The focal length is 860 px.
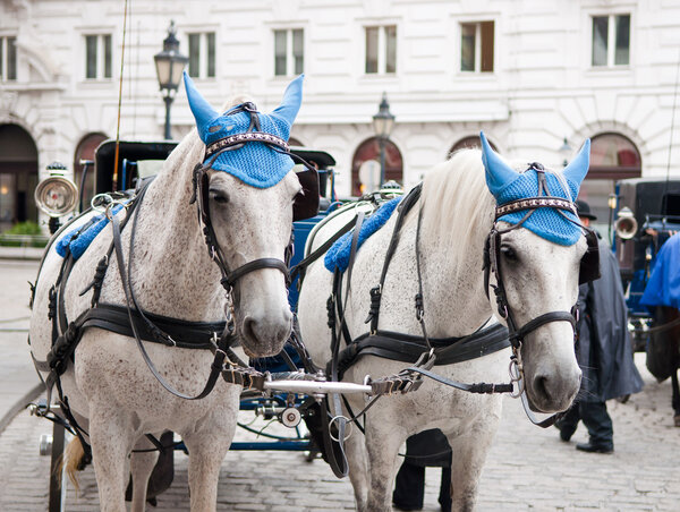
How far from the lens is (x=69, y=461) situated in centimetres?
466

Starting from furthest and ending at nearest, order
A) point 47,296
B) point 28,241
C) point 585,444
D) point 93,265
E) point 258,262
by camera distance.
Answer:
point 28,241 → point 585,444 → point 47,296 → point 93,265 → point 258,262

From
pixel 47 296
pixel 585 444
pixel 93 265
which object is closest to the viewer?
pixel 93 265

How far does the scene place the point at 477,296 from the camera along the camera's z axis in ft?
11.6

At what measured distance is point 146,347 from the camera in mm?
3385

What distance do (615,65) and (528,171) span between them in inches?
944

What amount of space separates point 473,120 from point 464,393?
76.3ft

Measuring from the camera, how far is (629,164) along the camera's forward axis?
2536 centimetres

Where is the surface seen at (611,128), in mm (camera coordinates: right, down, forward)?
(7997, -3757, 25391)

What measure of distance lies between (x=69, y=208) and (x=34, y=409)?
1.96 metres

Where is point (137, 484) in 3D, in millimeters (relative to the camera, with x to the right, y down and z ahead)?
(-994, 1122, 4234)

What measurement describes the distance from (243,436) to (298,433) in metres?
2.08

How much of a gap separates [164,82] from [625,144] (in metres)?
16.8

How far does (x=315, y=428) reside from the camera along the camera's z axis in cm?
504

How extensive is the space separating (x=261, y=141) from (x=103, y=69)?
28.2 meters

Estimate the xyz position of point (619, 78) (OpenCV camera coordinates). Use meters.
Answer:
(8.18, -5.19, 25.22)

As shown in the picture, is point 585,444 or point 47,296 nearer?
point 47,296

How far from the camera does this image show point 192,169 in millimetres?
3221

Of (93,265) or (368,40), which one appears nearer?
(93,265)

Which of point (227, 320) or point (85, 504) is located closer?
point (227, 320)

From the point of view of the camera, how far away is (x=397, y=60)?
27.0m

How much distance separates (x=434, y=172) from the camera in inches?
151

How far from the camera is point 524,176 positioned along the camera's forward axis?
10.5 feet
